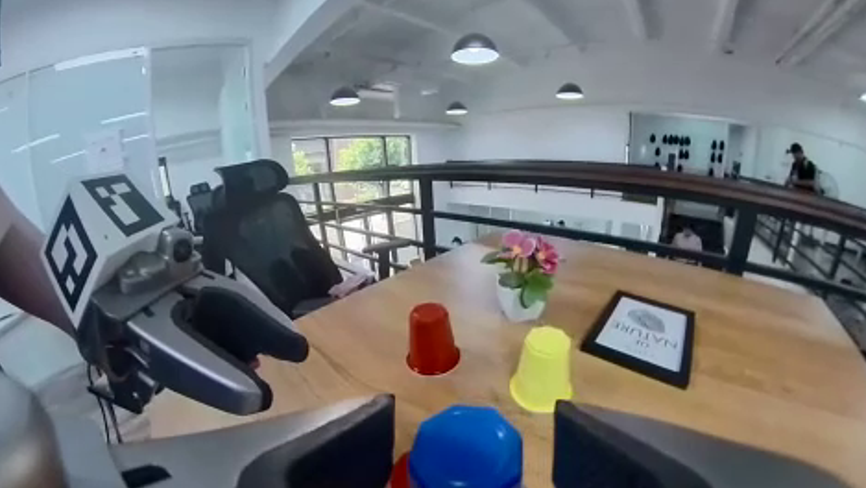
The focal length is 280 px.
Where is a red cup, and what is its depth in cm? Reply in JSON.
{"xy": [434, 353], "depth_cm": 33.7}
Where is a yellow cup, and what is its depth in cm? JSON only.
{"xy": [540, 379], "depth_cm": 28.1}
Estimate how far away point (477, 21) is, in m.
3.610
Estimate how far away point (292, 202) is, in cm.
116.8
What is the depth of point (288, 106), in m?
4.062
